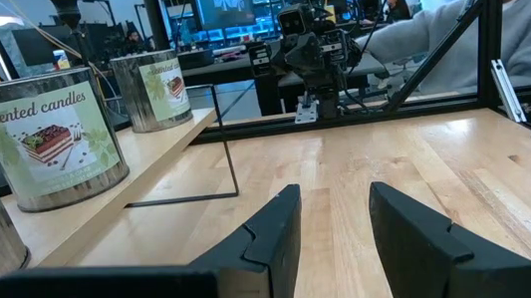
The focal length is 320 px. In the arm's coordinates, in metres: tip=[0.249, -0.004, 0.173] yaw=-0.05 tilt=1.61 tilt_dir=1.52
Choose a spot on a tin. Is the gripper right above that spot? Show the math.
Tin: at (50, 140)
Going straight down, the gripper lands: below the picture
Gap right in the picture ~ -0.176 m
Gap up in the picture ~ 0.099 m
Picture right, in the arm's axes = (cos(yaw), sin(yaw)) = (cos(-0.05), sin(-0.05)) = (0.999, -0.050)
Picture up, in the arm's axes = (-sin(yaw), cos(yaw)) = (0.050, 0.999)
Move = gap right * picture right + gap up * picture up = -0.176 * (0.999, -0.050) + 0.099 * (0.050, 0.999) = (-0.171, 0.108) m
New position = tip + move = (0.249, -0.004) + (-0.171, 0.108) = (0.078, 0.104) m
Length of the move = sqrt((-0.171)**2 + 0.108**2) = 0.202 m
Lined up (within 0.02 m)? 0.202 >= 0.02, so no
